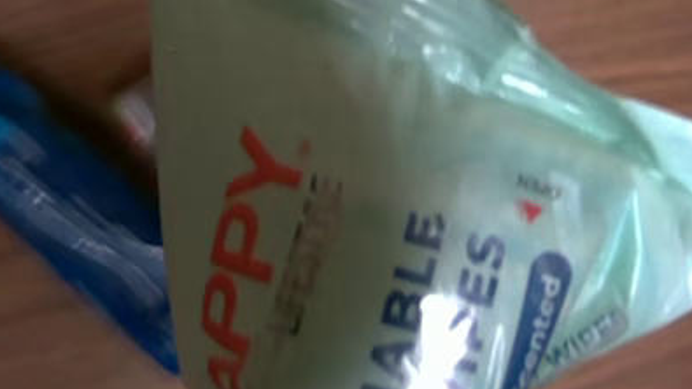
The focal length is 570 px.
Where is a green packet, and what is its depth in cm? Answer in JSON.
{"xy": [437, 246], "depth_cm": 6.1}
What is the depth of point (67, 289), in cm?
26.4
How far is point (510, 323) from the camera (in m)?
0.062
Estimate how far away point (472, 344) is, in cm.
6.1
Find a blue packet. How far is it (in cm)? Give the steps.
Position in the image: (70, 205)
Opposite edges: (17, 232), (93, 152)
Size in pixels = √((93 - 17)² + (232 - 152)²) = 110 px
Actual size ≈ 4.0 cm
Depth = focal length · actual size / size in pixels = 570 · 4.0 / 110 = 20.7 cm
